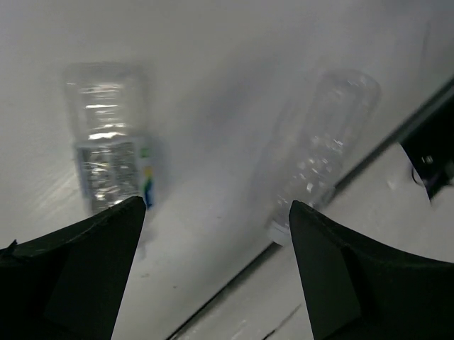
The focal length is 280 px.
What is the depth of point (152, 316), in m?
0.348
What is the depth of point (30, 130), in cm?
28.0
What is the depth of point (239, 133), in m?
0.331
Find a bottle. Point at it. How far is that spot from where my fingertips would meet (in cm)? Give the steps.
Where the fingertips would meet: at (215, 203), depth: about 14.9 cm
Bottle: at (104, 91), depth: about 28.9 cm
Ahead = object depth - fingertip depth = 28.9 - 14.9 = 14.0 cm
Right of the fingertips: about -12.2 cm
Down from the fingertips: about -10.1 cm
Total distance = sqrt(ahead^2 + right^2 + down^2) = sqrt(14.0^2 + (-12.2)^2 + (-10.1)^2) = 21.1 cm
